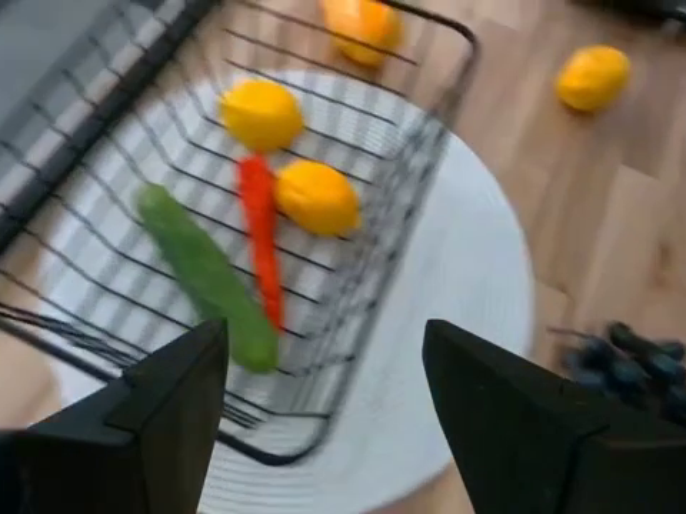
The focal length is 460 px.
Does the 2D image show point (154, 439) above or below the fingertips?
below
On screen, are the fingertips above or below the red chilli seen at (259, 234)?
below
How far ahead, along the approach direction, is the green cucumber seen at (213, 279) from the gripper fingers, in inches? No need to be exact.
8 in
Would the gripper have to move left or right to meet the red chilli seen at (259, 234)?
left
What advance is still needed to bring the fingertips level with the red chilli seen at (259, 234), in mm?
236 mm
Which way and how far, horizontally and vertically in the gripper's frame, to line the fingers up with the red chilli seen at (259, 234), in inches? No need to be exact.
1 in to the left, then 2 in down
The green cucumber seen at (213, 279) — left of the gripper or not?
yes
